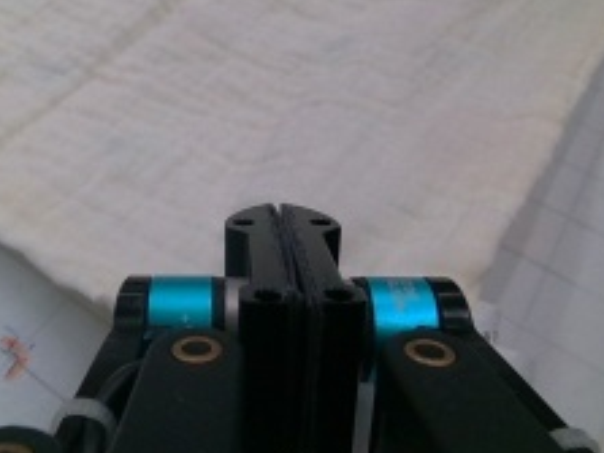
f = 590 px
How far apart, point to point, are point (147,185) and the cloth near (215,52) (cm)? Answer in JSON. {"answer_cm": 6.1}
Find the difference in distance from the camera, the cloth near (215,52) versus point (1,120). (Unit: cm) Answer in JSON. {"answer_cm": 3.0}
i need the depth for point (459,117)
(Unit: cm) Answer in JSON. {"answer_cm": 19.1}
